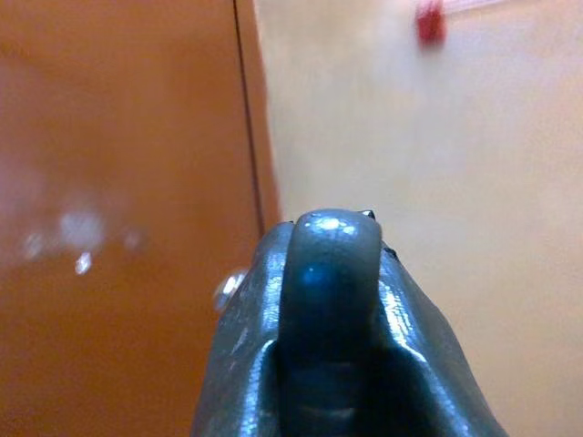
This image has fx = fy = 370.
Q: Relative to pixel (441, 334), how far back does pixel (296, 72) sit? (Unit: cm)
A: 56 cm.
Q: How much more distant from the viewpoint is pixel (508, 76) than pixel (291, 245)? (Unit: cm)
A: 46 cm.
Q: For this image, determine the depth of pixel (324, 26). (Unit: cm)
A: 60 cm.
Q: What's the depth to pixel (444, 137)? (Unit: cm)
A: 55 cm.
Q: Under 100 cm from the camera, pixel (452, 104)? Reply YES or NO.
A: YES.
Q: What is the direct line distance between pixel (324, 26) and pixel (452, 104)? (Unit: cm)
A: 24 cm.
